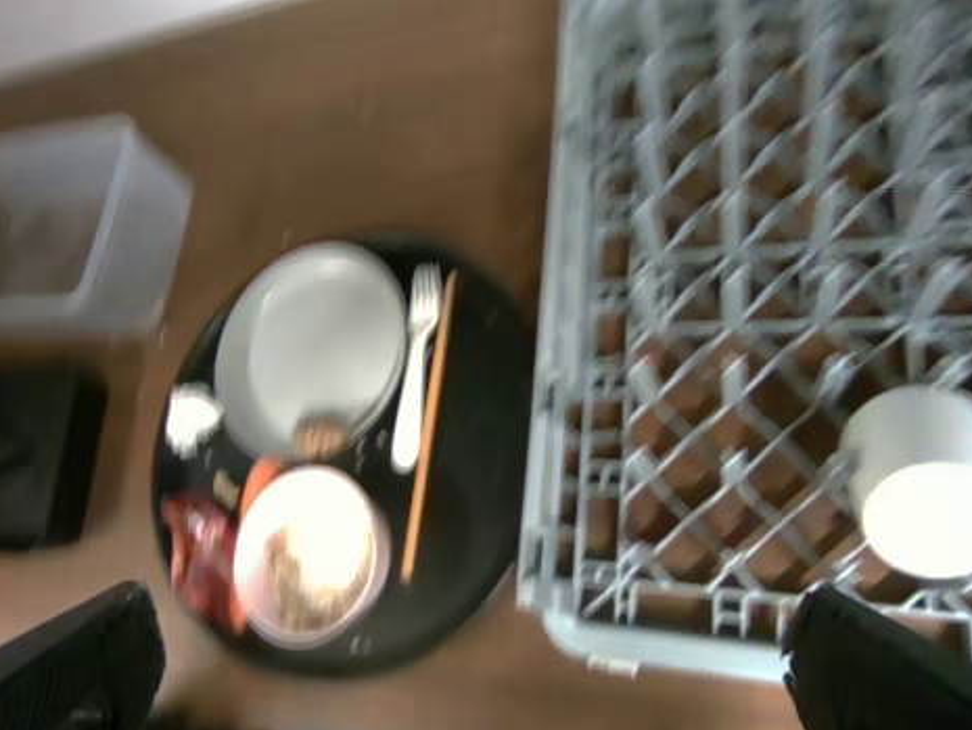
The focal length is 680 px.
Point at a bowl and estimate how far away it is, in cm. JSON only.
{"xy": [310, 500], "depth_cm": 52.0}
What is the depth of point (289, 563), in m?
0.518
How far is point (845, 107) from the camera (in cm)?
47.6
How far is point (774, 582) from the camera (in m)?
0.415
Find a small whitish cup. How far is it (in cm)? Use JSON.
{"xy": [924, 440], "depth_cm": 31.9}
